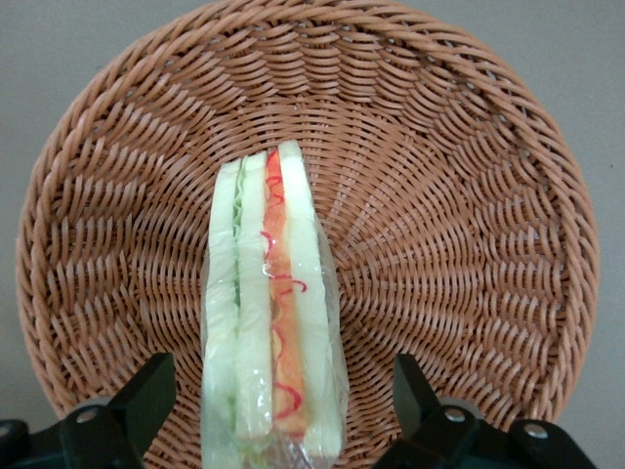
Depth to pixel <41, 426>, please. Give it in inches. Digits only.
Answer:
10.2
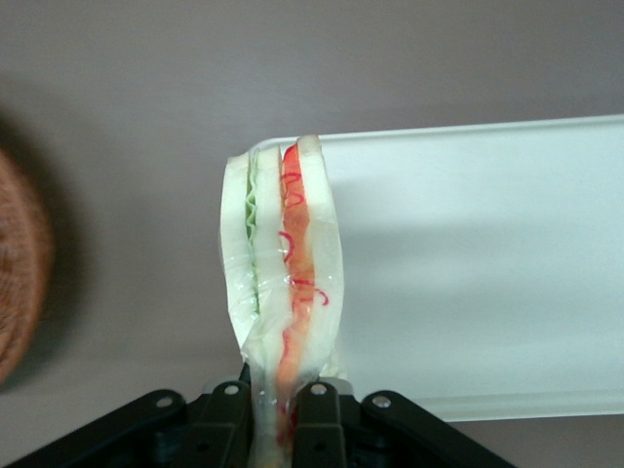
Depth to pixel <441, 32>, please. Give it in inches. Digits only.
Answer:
11.8
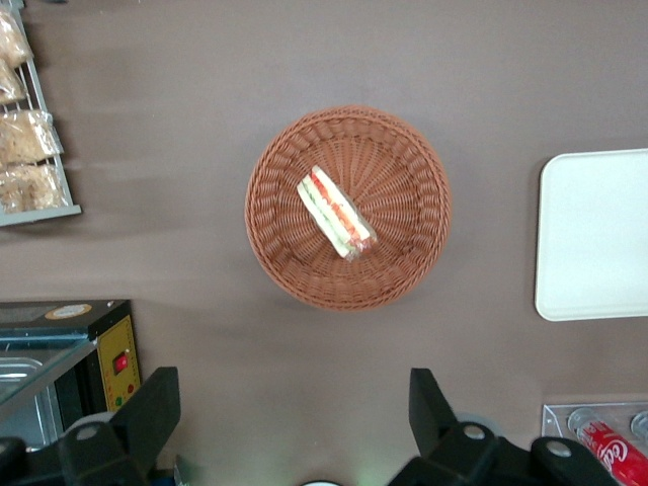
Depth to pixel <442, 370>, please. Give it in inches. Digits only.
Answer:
26.3
